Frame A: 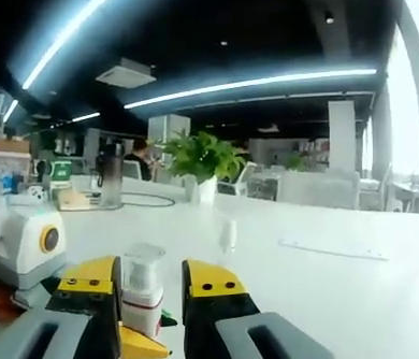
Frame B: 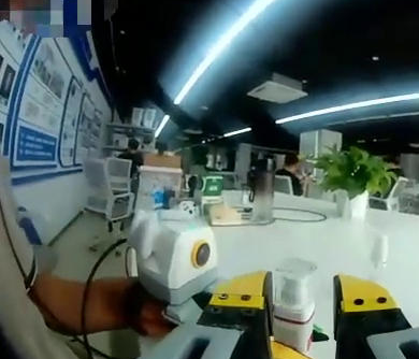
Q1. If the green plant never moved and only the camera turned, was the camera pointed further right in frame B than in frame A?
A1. No

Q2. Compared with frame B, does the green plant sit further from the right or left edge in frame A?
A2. Right

